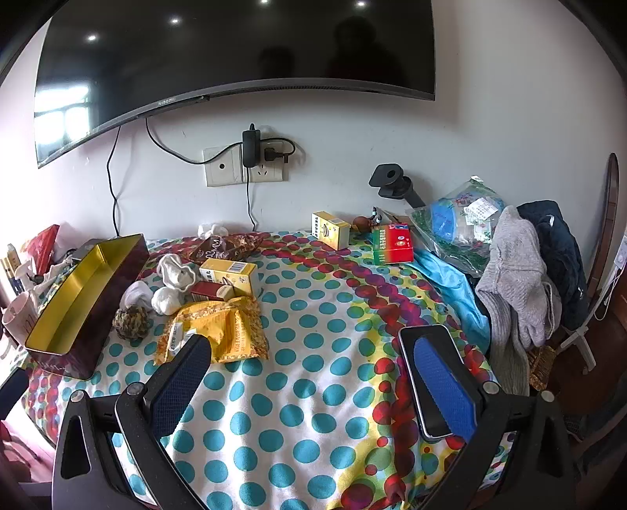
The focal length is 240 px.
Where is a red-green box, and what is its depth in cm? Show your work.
Position in the image: (392, 243)
Endpoints: (372, 245), (411, 241)
Size in pixels = √((411 − 372)² + (245 − 241)²) = 39 px
Physical size ≈ 7.2 cm
Distance from the camera = focal length × physical size / size in pixels = 240 × 7.2 / 39 = 44.3 cm
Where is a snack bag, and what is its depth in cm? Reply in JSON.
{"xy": [220, 334], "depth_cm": 24.4}
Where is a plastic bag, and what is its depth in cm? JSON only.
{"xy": [459, 228], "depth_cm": 40.2}
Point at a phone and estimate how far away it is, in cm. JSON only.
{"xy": [433, 426], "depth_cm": 17.2}
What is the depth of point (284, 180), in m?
0.485
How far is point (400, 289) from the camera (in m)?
0.368
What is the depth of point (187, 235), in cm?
53.3
